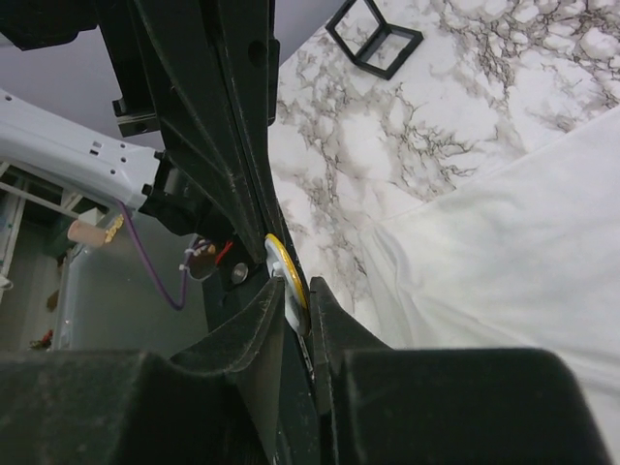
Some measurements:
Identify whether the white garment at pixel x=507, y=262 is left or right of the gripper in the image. right
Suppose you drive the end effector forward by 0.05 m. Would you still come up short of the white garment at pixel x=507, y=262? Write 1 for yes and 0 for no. 1
